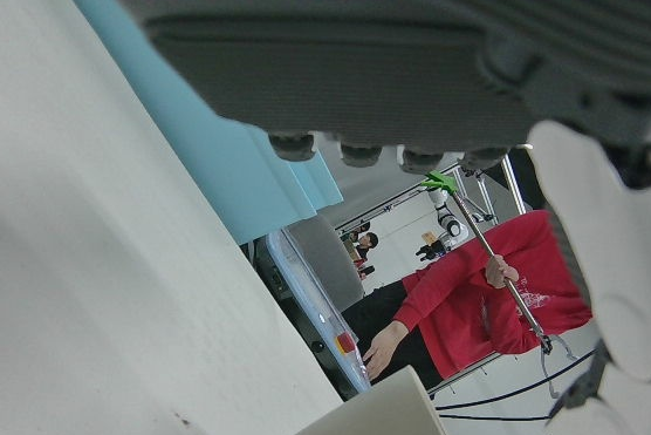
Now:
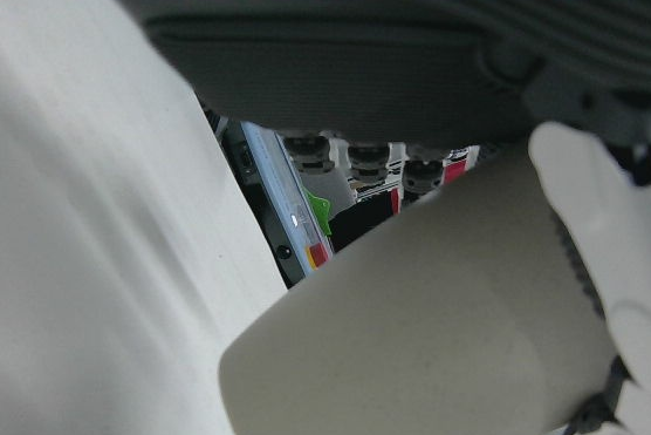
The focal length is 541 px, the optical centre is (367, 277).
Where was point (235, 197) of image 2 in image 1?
[285, 324]
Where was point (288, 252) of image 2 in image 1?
[321, 346]
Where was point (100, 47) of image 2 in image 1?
[204, 272]
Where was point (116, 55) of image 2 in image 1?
[210, 269]
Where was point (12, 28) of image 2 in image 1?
[181, 305]
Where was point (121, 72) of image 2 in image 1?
[216, 280]
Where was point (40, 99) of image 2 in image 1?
[203, 344]
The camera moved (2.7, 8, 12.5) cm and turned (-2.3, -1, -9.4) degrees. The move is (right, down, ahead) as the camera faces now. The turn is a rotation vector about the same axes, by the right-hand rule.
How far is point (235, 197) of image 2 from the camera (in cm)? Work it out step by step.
In image 1: (285, 324)
Lens distortion: small
Without the rotation = (285, 324) rotated by (2.3, 1, 9.4) degrees = (290, 289)
Parallax in y = 289 - 197 = 92 px
Pixels from centre = 289 - 277 = 12 px
Depth = (focal length * move down - pixels from centre * move ahead) / parallax = (541 * 8 - 12 * 12.5) / 92 = (4328 - 150) / 92 = 4178 / 92 = 45.4 cm
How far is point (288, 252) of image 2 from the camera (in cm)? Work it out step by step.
In image 1: (321, 346)
Lens distortion: small
Without the rotation = (321, 346) rotated by (2.3, 1, 9.4) degrees = (322, 316)
Parallax in y = 316 - 252 = 64 px
Pixels from centre = 316 - 277 = 39 px
Depth = (focal length * move down - pixels from centre * move ahead) / parallax = (541 * 8 - 39 * 12.5) / 64 = (4328 - 487.5) / 64 = 3840.5 / 64 = 60.0 cm
